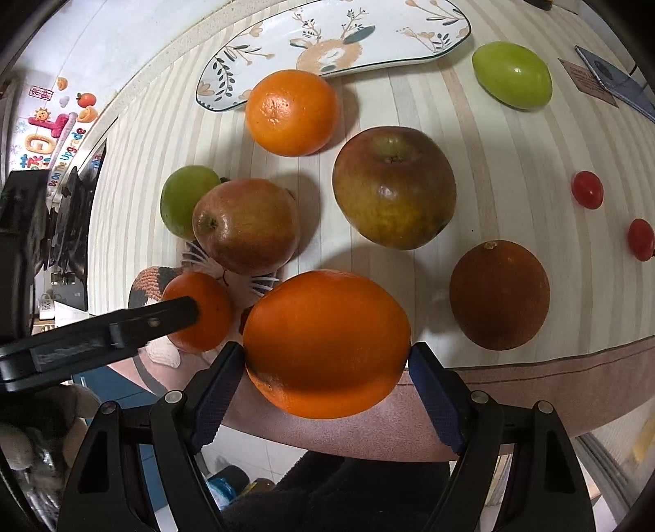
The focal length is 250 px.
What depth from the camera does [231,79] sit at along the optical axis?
0.655ft

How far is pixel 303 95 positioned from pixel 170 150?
0.219 m

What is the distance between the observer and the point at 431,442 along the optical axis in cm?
14.0

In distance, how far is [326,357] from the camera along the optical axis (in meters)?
0.090

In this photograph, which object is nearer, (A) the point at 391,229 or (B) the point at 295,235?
(A) the point at 391,229

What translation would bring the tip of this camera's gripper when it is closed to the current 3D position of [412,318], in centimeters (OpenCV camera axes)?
(5.3, -1.2, 2.0)

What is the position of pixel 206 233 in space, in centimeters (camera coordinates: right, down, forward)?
(-6.8, -2.5, 13.2)

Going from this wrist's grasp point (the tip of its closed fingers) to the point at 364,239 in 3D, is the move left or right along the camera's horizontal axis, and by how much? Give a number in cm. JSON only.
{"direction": "right", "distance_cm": 2.3}

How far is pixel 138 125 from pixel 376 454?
569mm

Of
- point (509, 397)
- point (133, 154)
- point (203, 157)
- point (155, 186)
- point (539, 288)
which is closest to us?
point (539, 288)

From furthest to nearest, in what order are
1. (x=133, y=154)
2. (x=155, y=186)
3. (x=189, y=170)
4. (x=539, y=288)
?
(x=133, y=154)
(x=155, y=186)
(x=189, y=170)
(x=539, y=288)

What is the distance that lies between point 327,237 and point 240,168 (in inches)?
4.17

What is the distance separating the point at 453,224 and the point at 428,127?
0.240ft

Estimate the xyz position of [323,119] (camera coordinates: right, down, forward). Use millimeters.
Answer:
(-2, -98, 135)

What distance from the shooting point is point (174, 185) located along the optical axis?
15.9 cm

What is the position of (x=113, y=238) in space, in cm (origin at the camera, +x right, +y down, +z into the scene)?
(-33.7, -6.3, 29.3)

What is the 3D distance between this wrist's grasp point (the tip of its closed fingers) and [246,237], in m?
0.073

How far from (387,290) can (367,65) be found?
0.161 metres

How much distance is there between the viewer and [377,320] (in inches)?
3.80

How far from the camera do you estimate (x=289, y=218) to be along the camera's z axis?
143mm

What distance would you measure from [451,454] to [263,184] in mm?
223

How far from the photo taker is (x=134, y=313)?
9.3 cm

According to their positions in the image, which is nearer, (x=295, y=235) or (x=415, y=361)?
(x=415, y=361)

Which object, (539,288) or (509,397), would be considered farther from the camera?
(509,397)

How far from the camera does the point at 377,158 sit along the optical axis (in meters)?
0.103

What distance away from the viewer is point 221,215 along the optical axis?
0.414ft

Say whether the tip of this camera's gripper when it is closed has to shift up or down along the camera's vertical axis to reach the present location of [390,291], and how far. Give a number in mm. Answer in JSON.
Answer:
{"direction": "up", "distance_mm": 28}
